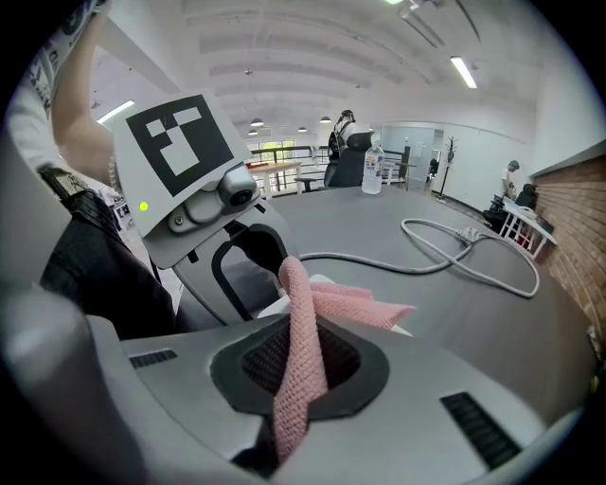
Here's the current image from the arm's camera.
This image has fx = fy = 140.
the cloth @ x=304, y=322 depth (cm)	8.1
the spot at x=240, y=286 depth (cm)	17.9
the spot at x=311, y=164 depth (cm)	302.3
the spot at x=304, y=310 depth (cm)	9.0
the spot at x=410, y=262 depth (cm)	19.9
